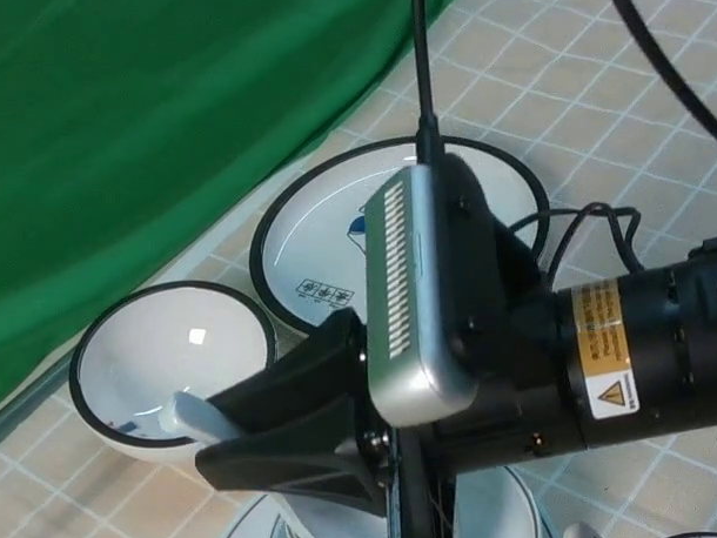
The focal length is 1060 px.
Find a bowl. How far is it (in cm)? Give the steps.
Location: (180, 340)
Endpoints: (102, 438), (228, 288)
Size in pixels = √((228 − 102)² + (438 − 288)²) = 196 px
True size ≈ 11.2 cm
Depth = focal length × true size / size in pixels = 1060 × 11.2 / 196 = 60.6 cm
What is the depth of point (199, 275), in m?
0.703
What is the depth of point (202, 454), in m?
0.404
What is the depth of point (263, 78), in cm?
72.6
